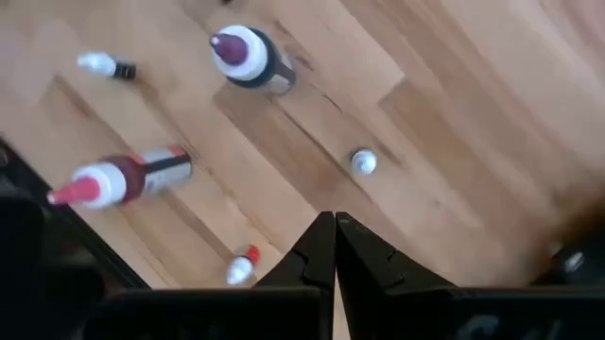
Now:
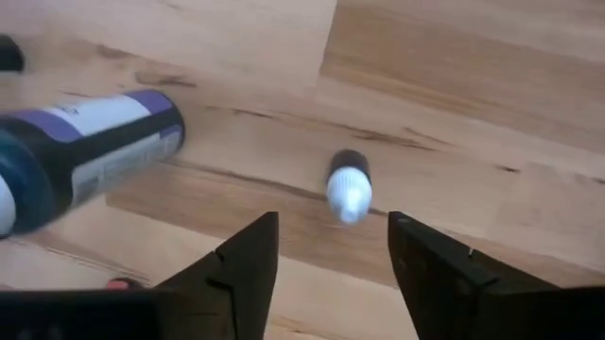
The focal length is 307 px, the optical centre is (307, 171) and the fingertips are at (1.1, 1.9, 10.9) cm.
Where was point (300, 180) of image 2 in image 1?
[333, 150]
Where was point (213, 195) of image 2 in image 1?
[279, 130]
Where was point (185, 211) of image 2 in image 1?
[255, 129]
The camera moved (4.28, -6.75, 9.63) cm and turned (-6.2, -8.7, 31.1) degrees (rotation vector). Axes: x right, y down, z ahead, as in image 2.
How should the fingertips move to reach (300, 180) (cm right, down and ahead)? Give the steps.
Same point in image 1: (333, 150)
Lens distortion: small
Corrected for the turn = (333, 150) rotated by (6.2, 8.7, -31.1) degrees = (355, 93)
Disparity in y = 93 - 180 = -87 px
Pixels from centre = 93 - 171 = -78 px
Depth = (focal length * move down - pixels from centre * move ahead) / disparity = (307 * (-6.75) - (-78) * 9.63) / (-87) = (-2072.25 - (-751.14)) / (-87) = -1321.11 / (-87) = 15.2 cm
Right of the camera = (x - centre x) * depth / focal length = (300 - 307) * 15.2 / 307 = -0.3 cm
Down from the camera = (y - centre y) * depth / focal length = (180 - 171) * 15.2 / 307 = 0.4 cm
Offset = (right, down, depth) - fingertips = (-0.3, 0.4, 15.2) - (1.1, 1.9, 10.9) = (-1.4, -1.5, 4.3) cm
Between the fingers? no
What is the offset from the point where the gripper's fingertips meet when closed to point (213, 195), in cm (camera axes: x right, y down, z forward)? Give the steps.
Same point in image 1: (279, 130)
Lens distortion: small
Corrected for the turn = (279, 130) rotated by (6.2, 8.7, -31.1) degrees = (297, 106)
Disparity in y = 106 - 195 = -89 px
Pixels from centre = 106 - 171 = -65 px
Depth = (focal length * move down - pixels from centre * move ahead) / disparity = (307 * (-6.75) - (-65) * 9.63) / (-89) = (-2072.25 - (-625.95)) / (-89) = -1446.3 / (-89) = 16.3 cm
Right of the camera = (x - centre x) * depth / focal length = (213 - 307) * 16.3 / 307 = -5.0 cm
Down from the camera = (y - centre y) * depth / focal length = (195 - 171) * 16.3 / 307 = 1.3 cm
Offset = (right, down, depth) - fingertips = (-5.0, 1.3, 16.3) - (1.1, 1.9, 10.9) = (-6.1, -0.6, 5.4) cm
Between the fingers? no
